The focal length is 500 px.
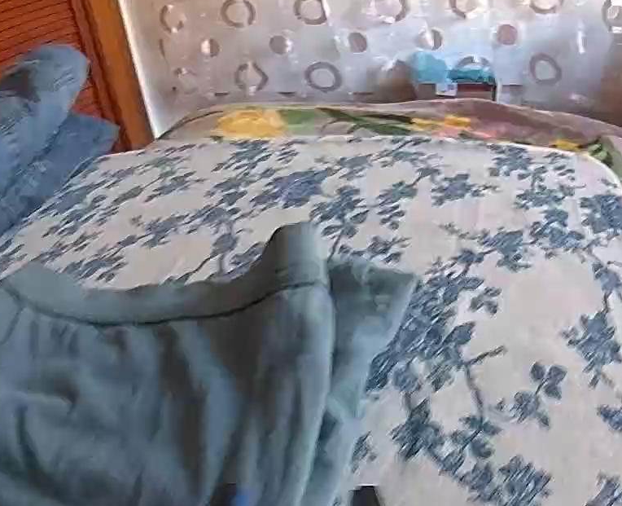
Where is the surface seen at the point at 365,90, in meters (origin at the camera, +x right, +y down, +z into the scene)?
(0.238, -0.722, 2.139)

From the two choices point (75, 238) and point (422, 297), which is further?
point (75, 238)

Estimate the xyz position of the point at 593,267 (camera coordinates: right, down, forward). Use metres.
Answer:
(0.163, 0.000, 0.261)

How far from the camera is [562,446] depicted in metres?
0.17

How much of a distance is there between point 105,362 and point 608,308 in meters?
0.25

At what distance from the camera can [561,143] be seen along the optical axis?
46.20 inches

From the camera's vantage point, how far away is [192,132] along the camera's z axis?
1.41 metres

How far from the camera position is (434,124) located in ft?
4.23

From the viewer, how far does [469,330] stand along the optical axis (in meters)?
0.23

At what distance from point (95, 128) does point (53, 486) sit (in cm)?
45.9

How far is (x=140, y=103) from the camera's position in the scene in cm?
235.4

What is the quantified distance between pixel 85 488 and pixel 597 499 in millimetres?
192

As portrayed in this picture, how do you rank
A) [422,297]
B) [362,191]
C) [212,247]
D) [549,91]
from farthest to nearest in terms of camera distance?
[549,91], [362,191], [212,247], [422,297]

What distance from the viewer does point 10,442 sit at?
17.8cm

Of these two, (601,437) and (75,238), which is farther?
(75,238)

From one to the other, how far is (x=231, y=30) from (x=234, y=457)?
2.28 meters

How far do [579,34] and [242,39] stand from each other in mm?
1421

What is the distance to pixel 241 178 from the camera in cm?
40.9

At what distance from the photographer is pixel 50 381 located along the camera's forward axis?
0.688 ft

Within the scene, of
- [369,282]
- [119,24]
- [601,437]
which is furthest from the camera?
[119,24]

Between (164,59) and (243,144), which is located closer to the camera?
(243,144)

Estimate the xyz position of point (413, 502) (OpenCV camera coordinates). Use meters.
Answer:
(0.036, 0.084, 0.156)

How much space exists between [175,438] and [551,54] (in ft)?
6.96
